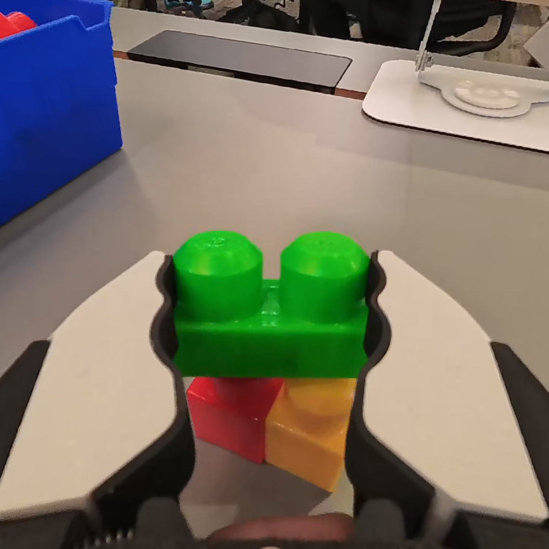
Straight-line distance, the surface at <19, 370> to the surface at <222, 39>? 22.5 inches
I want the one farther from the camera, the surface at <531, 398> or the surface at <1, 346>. the surface at <1, 346>
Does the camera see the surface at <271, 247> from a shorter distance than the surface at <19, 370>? no
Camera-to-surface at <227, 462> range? 6.9 inches
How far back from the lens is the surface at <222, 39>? 21.8 inches
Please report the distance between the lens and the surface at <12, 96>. 9.7 inches
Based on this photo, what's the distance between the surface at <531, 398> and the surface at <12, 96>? 11.4 inches
